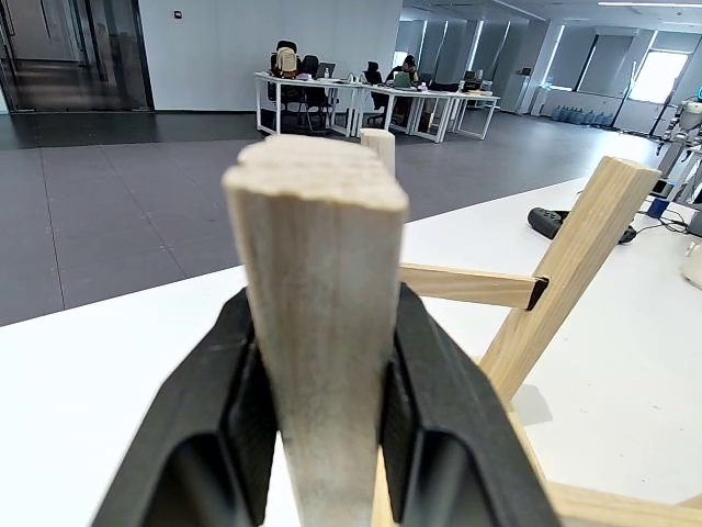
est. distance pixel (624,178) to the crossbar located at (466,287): 4.4 in
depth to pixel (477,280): 9.3 in
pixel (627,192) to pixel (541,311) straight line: 3.7 in
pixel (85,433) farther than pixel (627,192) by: 2.2 in
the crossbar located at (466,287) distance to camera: 9.3 in
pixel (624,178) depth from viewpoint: 8.0 in
